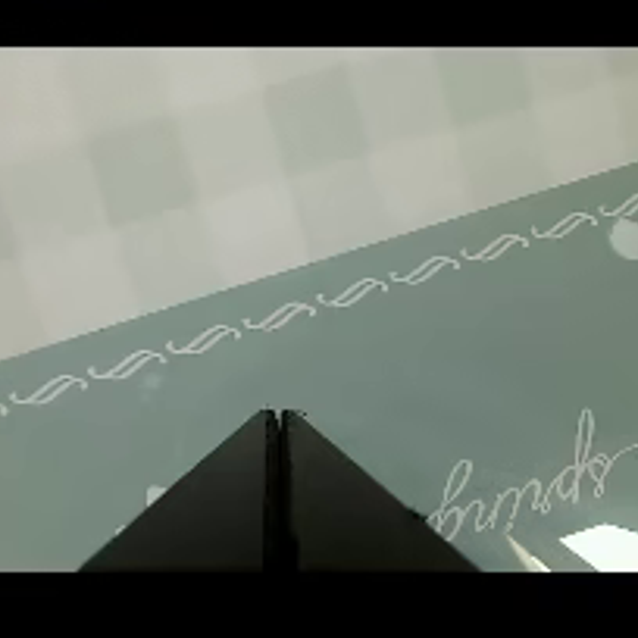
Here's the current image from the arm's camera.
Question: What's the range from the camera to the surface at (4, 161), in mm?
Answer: 302 mm

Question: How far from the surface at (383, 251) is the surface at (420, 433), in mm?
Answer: 86 mm

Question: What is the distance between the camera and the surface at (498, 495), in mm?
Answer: 362 mm

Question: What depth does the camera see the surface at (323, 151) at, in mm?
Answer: 328 mm

